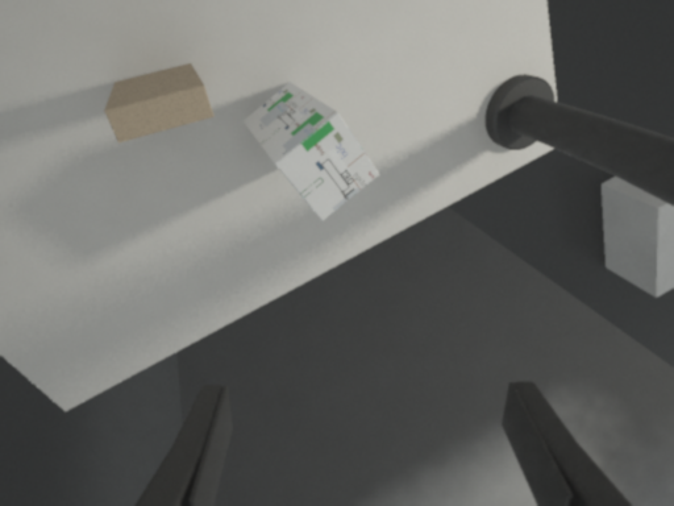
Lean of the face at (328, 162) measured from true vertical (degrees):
90
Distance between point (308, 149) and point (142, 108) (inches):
5
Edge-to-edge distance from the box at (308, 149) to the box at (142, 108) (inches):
2
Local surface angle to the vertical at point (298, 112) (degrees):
0
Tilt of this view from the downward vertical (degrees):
34
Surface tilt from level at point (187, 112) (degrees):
0
